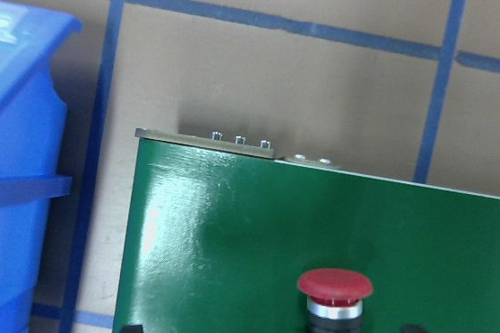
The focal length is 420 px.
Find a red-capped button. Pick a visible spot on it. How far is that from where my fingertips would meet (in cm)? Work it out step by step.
Where the fingertips would meet: pixel (275, 332), depth ≈ 16.0 cm
Red-capped button: pixel (332, 287), depth ≈ 25.3 cm
Ahead = object depth − fingertip depth = 25.3 − 16.0 = 9.3 cm
Right of the fingertips ≈ 4.1 cm
Down from the fingertips ≈ 0.6 cm
Straight-line distance = √(ahead² + right² + down²) = √(9.3² + 4.1² + 0.6²) = 10.2 cm
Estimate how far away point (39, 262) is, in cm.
34.7
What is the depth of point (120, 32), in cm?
35.3
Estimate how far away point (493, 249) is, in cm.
28.1
